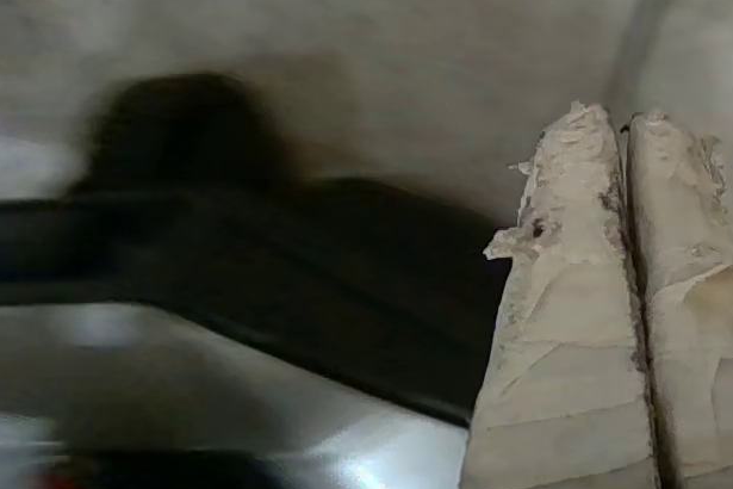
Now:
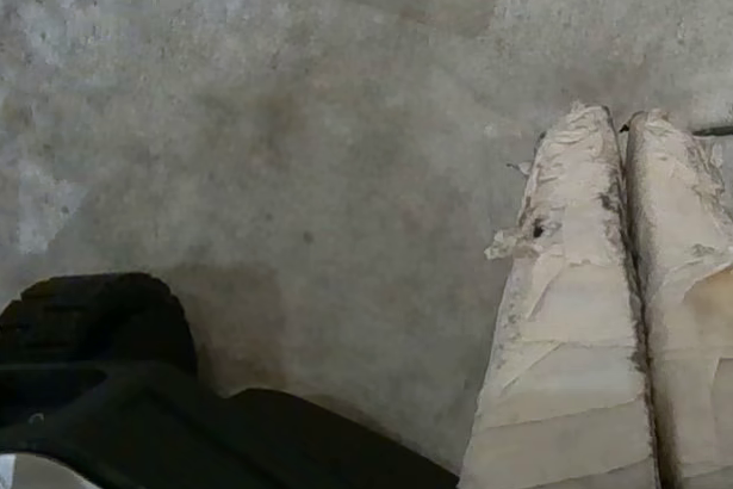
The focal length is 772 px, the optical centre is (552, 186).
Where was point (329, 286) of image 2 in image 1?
[398, 70]
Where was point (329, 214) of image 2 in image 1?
out of view
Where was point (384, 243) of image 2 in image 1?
[449, 23]
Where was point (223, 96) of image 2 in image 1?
out of view
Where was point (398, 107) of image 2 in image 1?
out of view
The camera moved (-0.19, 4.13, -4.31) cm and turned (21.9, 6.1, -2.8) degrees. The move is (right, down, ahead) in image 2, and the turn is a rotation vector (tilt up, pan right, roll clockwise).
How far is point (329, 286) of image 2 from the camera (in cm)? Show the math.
In image 1: (398, 70)
Lens distortion: small
With the camera's turn undone = (398, 70) rotated by (-21.9, -6.1, 2.8) degrees = (305, 360)
Parallax in y = 360 - 286 = 74 px
Pixels from centre = 360 - 186 = 174 px
Depth = (focal length · move down - pixels from centre · move ahead) / parallax = (772 · 4.13 - 174 · (-4.31)) / 74 = (3188.36 - (-749.94)) / 74 = 3938.3 / 74 = 53.2 cm
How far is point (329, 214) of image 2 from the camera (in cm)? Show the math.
In image 1: out of view, so can't triangulate
Depth ≈ 52.2 cm
